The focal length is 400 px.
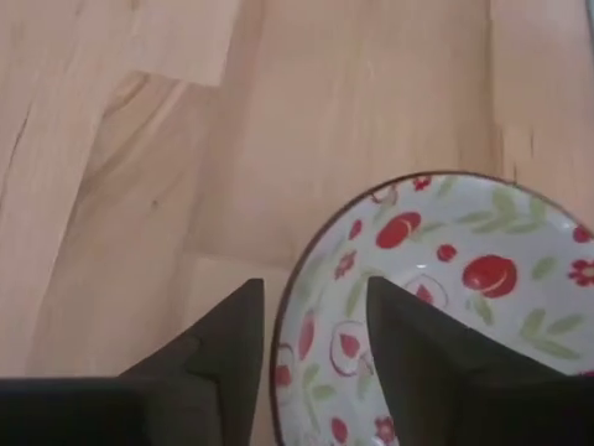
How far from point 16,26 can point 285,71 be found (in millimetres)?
123

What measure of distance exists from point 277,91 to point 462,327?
14.6cm

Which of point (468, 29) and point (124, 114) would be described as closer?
point (124, 114)

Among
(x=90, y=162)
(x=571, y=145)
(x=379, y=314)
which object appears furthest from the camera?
(x=571, y=145)

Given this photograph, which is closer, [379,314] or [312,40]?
[379,314]

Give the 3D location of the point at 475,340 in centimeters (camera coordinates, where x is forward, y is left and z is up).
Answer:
(7.3, -3.2, -2.1)

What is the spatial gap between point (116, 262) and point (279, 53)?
4.87 inches

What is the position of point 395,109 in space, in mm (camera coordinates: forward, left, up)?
(201, -48, 56)

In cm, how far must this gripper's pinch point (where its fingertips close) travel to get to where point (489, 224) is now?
6.4

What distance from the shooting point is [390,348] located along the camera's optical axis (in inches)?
3.49

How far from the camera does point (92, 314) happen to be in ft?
0.48

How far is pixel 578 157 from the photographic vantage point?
0.21 m

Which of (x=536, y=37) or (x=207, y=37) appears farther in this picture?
(x=536, y=37)

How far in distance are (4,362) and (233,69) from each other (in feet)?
0.50

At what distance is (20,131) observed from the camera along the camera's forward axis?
0.532 ft

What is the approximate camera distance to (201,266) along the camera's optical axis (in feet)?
0.53

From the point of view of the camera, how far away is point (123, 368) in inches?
5.66

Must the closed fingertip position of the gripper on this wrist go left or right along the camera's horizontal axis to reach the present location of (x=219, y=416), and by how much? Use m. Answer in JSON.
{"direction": "left", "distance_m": 0.017}

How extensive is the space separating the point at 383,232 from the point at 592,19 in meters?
0.23

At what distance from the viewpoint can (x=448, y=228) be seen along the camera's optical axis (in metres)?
0.14

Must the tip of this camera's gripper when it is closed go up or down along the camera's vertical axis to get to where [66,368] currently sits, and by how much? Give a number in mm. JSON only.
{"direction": "down", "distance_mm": 33}

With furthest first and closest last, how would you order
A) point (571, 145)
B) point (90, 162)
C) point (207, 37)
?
point (571, 145) > point (207, 37) > point (90, 162)

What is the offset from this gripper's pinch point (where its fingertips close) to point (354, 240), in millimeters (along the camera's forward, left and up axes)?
(15, -11, 14)

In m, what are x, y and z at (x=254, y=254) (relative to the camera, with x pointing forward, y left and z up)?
(0.166, 0.018, -0.013)

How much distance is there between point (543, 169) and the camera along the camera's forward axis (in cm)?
20.7

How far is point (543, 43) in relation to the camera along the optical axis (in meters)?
0.23

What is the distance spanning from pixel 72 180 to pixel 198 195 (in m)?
0.05
